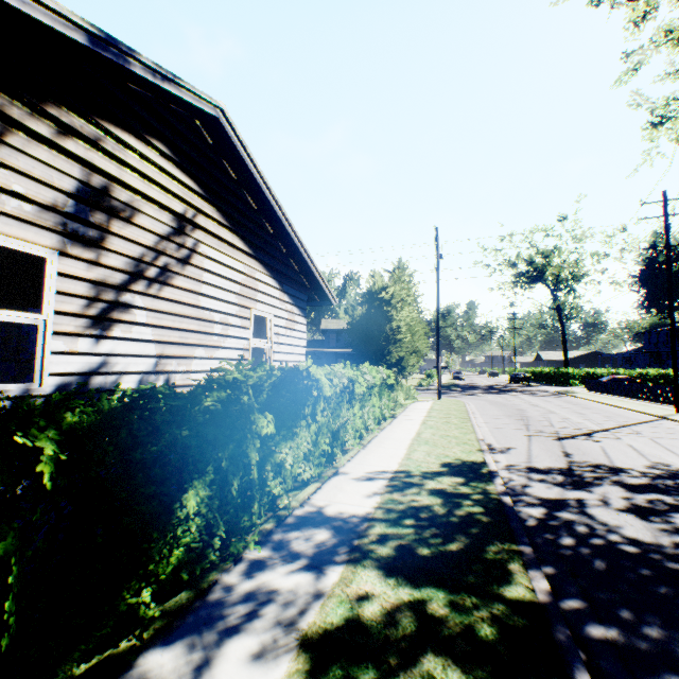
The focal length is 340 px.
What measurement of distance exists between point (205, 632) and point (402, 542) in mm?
2426

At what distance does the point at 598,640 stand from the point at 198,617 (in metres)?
3.50

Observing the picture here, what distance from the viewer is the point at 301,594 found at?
3.32m

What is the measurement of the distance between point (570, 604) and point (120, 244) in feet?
22.1

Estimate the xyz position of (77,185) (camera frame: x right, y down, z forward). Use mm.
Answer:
(-3166, -1868, 4109)

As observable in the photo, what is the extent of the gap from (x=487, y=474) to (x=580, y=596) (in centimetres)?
363

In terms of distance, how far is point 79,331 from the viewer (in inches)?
162

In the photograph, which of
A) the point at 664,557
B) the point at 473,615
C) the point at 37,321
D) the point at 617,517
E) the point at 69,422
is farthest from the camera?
the point at 617,517

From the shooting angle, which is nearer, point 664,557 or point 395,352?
point 664,557

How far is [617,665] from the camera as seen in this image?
270 cm

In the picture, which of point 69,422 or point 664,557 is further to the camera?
point 664,557

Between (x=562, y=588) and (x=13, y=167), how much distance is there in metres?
7.28

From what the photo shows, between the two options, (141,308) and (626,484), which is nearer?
(141,308)

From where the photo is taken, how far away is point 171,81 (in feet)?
15.8

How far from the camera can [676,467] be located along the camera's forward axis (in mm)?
8172

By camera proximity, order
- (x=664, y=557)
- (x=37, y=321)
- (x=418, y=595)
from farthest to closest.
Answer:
(x=664, y=557)
(x=37, y=321)
(x=418, y=595)

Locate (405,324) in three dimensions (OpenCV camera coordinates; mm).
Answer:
(3259, -756, 16688)

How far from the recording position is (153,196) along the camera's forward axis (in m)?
5.16

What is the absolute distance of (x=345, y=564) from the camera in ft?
12.5

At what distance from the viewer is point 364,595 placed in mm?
3305

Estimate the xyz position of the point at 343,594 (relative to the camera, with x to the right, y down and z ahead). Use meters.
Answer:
(0.04, 2.49, 3.32)

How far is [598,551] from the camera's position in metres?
4.39

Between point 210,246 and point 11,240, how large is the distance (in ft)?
10.3
